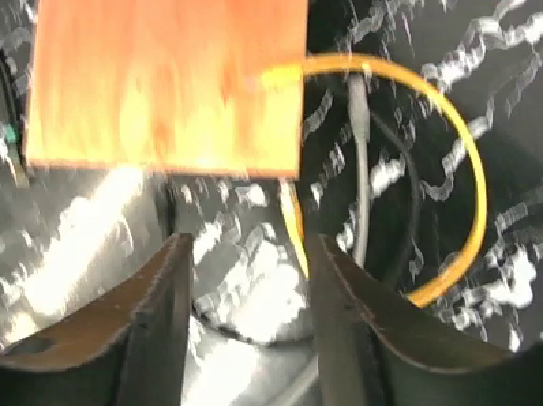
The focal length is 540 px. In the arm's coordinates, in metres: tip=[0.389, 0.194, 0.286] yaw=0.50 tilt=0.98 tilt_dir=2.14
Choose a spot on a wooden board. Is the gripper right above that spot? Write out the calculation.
Wooden board: at (171, 68)
Going straight down, the gripper lands at: (291, 236)
Offset right in the picture ≈ -0.093 m
Offset up in the picture ≈ 0.133 m
Picture right, in the arm's axes = (cos(yaw), sin(yaw)) = (cos(0.50), sin(0.50)) = (0.878, 0.479)
Picture up, in the arm's axes = (-sin(yaw), cos(yaw)) = (-0.479, 0.878)
Move = offset right · picture right + offset up · picture up = -0.093 · (0.878, 0.479) + 0.133 · (-0.479, 0.878) = (-0.145, 0.072) m
New position = tip + move = (0.389, 0.194) + (-0.145, 0.072) = (0.244, 0.266) m
Distance to move = √((-0.145)² + 0.072²) = 0.162 m
Lined up (within 0.02 m)? 0.162 ≥ 0.02, so no
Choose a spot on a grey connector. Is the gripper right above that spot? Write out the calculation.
Grey connector: at (359, 109)
Going straight down, the gripper lands at: (291, 236)
Offset right in the picture ≈ 0.054 m
Offset up in the picture ≈ 0.096 m
Picture right, in the arm's axes = (cos(yaw), sin(yaw)) = (cos(0.50), sin(0.50)) = (0.878, 0.479)
Picture up, in the arm's axes = (-sin(yaw), cos(yaw)) = (-0.479, 0.878)
Move = offset right · picture right + offset up · picture up = 0.054 · (0.878, 0.479) + 0.096 · (-0.479, 0.878) = (0.001, 0.110) m
New position = tip + move = (0.389, 0.194) + (0.001, 0.110) = (0.390, 0.304) m
Distance to move = √(0.001² + 0.110²) = 0.110 m
Lined up (within 0.02 m)? 0.110 ≥ 0.02, so no
